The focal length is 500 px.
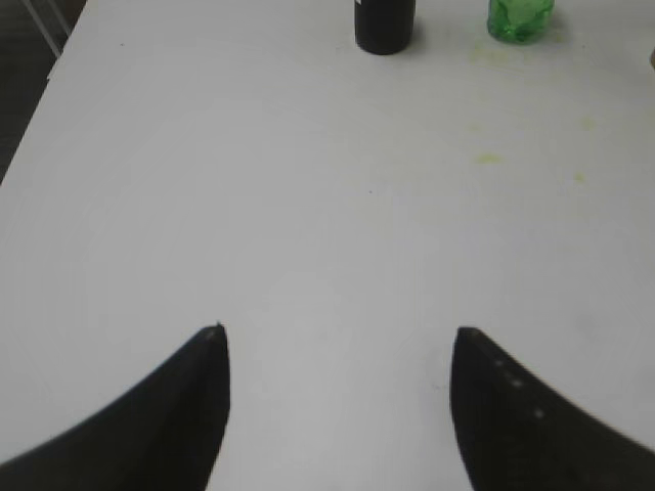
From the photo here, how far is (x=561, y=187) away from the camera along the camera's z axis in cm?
42.3

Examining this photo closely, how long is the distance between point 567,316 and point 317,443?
0.635 feet

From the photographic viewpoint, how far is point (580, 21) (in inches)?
21.95

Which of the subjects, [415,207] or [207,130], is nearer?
[415,207]

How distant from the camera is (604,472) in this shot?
6.5 cm

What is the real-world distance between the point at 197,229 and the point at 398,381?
201 millimetres

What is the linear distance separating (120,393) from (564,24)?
56.4 centimetres

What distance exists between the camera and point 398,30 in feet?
1.67

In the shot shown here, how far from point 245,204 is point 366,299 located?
0.14 metres

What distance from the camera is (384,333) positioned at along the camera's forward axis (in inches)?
13.93

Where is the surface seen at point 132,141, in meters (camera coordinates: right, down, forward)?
(-0.186, -0.085, 0.474)

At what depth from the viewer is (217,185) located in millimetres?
439

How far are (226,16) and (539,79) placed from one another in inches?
13.92

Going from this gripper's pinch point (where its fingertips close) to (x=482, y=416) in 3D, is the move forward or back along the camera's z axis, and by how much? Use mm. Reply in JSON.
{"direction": "back", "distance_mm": 22}

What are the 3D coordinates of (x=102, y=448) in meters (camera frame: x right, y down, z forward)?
(-0.032, 0.030, 0.070)

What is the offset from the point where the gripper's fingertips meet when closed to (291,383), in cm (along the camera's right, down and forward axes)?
(-2.9, 6.9, 21.7)

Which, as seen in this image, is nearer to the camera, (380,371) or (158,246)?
(380,371)

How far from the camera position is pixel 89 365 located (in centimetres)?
34.9

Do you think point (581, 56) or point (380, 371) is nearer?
point (380, 371)

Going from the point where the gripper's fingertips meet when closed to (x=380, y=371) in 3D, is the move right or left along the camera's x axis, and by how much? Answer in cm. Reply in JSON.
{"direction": "right", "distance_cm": 3.1}

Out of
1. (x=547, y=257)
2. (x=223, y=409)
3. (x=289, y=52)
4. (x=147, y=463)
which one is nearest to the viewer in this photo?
(x=147, y=463)

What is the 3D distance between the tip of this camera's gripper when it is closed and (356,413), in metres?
0.22

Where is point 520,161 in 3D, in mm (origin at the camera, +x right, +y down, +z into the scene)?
(166, -62, 443)

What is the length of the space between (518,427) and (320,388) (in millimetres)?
265

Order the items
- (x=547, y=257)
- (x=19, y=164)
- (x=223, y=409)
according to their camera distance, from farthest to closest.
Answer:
(x=19, y=164) > (x=547, y=257) > (x=223, y=409)

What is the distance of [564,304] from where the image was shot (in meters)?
0.36

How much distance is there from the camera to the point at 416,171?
440mm
